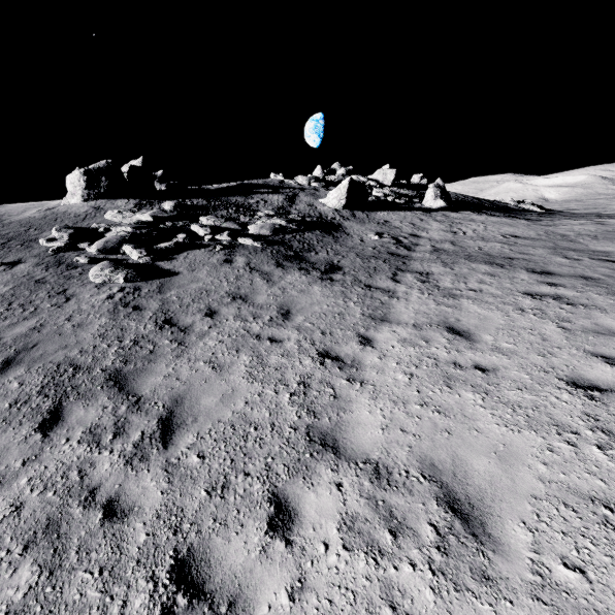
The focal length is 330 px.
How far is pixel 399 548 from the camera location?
3.23 metres

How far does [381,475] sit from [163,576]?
8.30 ft

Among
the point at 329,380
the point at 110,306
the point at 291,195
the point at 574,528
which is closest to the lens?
the point at 574,528

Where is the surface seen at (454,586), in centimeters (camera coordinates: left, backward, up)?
(-128, -288, -244)

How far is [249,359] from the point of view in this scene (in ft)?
21.9

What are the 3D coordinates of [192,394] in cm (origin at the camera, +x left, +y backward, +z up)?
(202, -574, -153)

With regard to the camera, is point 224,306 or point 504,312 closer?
point 504,312

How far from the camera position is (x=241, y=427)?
16.3 ft

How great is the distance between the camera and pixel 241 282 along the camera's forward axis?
34.9ft

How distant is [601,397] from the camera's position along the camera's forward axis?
15.6ft

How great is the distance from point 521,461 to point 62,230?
16414 mm

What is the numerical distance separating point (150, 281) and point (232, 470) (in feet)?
26.3

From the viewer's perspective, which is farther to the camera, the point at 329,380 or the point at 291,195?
the point at 291,195

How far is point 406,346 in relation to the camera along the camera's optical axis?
267 inches

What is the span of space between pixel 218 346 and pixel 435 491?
504cm

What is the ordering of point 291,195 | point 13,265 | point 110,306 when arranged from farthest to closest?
1. point 291,195
2. point 13,265
3. point 110,306

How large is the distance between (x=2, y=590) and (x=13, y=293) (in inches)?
354

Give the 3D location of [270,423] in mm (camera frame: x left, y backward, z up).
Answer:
(564, -5015, -1771)

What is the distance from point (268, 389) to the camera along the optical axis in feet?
18.9

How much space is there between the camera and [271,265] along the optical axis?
12.1 meters

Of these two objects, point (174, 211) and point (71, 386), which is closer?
point (71, 386)

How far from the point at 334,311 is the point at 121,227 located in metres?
10.9

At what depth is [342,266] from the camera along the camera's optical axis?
12052 millimetres
